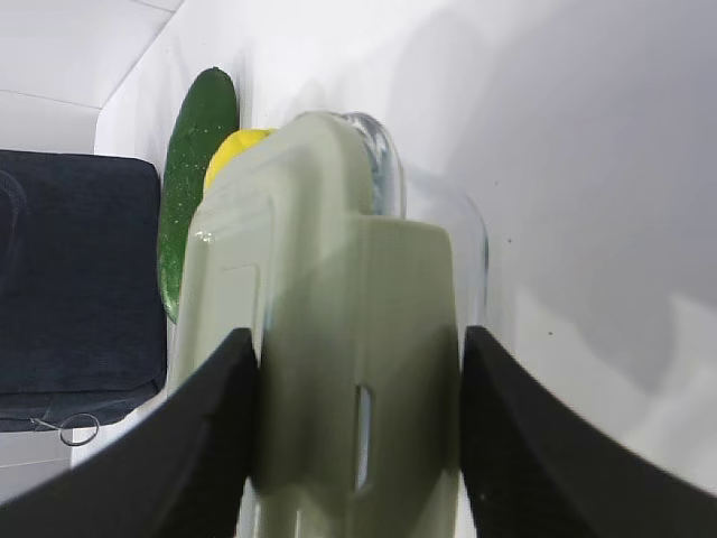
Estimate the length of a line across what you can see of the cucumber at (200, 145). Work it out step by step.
True size ≈ 14.0 cm
Edge pixels: (158, 276), (224, 71)
Size in the image = √((224 - 158)² + (276 - 71)²) = 215 px
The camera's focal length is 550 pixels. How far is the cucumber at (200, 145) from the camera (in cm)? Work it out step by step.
Distance = focal length · true size / size in the image = 550 · 14.0 / 215 = 35.8 cm
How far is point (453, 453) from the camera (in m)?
0.10
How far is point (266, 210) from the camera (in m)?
0.12
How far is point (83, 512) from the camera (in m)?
0.06
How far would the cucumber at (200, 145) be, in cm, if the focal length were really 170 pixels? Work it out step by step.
Distance = focal length · true size / size in the image = 170 · 14.0 / 215 = 11.1 cm
